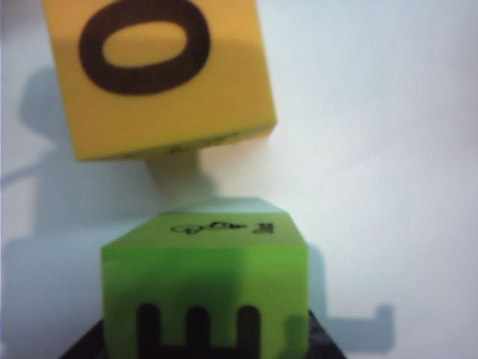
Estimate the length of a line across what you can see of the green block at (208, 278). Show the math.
Real size ≈ 4.8 cm
Opposite edges: (103, 278), (306, 278)
Apparent size = 306 - 103 = 203 px
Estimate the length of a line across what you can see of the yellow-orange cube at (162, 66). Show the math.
Real size ≈ 4.9 cm
Opposite edges: (61, 84), (263, 49)
Apparent size = sqrt((263 - 61)^2 + (84 - 49)^2) = 205 px
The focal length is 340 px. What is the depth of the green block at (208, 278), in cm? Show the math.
Depth = focal length * real size / apparent size = 340 * 4.8 / 203 = 8.0 cm
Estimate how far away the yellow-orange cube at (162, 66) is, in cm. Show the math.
Depth = focal length * real size / apparent size = 340 * 4.9 / 205 = 8.1 cm
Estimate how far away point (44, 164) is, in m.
0.134
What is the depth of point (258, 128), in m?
0.086
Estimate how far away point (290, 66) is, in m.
0.128
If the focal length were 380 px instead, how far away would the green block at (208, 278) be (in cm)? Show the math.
Depth = focal length * real size / apparent size = 380 * 4.8 / 203 = 9.0 cm
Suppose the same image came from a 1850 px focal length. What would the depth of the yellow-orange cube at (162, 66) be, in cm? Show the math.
Depth = focal length * real size / apparent size = 1850 * 4.9 / 205 = 44.2 cm
